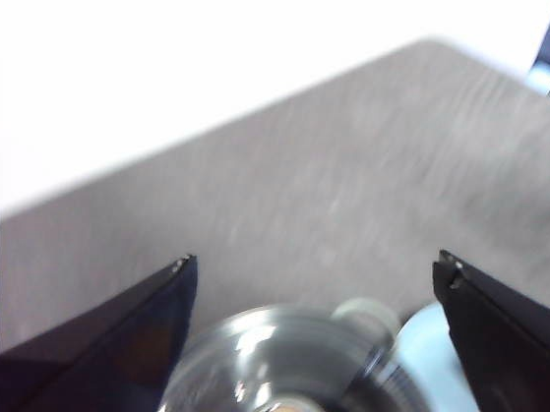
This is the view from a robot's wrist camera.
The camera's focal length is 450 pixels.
Q1. Shift needed to aim at the lid at (279, 353), excluding any forward motion?
(a) left by 33 millimeters; down by 214 millimeters
(b) right by 33 millimeters; up by 214 millimeters
(c) left by 33 millimeters; up by 214 millimeters
(d) right by 33 millimeters; down by 214 millimeters
A1. a

Q2. tcp to the lid at (279, 353) along the approach axis, how far
(a) 202 millimeters
(b) 338 millimeters
A2. a

